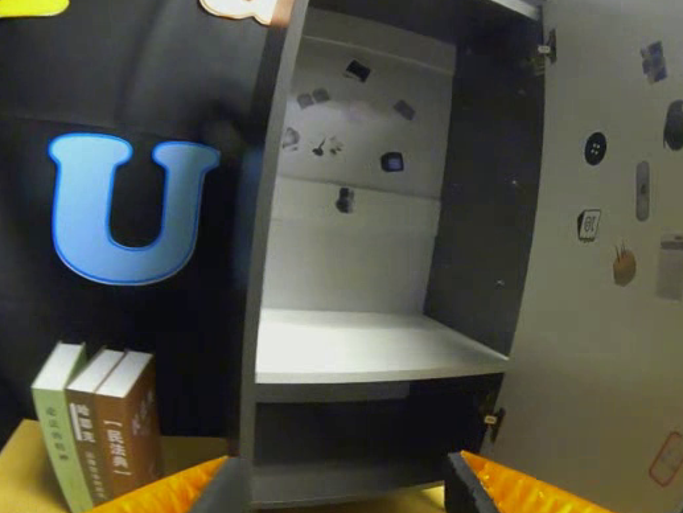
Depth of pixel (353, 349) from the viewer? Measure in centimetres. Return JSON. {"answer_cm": 55.2}
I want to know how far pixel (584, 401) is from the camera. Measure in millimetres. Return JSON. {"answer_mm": 397}
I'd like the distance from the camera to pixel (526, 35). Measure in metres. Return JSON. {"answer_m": 0.551}
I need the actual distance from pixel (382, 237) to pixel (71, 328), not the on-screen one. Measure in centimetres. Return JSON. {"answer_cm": 64.5}
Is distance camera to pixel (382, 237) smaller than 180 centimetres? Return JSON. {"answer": true}
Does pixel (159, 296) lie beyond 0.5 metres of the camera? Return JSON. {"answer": true}
